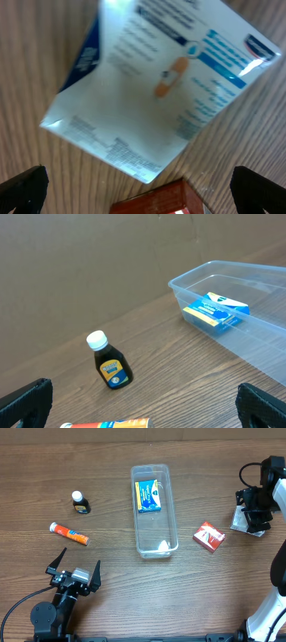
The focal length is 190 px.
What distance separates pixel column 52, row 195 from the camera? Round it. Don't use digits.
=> twenty centimetres
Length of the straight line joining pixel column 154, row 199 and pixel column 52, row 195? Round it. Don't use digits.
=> eleven centimetres
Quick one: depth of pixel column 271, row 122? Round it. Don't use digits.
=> fifteen centimetres
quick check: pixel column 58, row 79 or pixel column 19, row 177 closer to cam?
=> pixel column 19, row 177
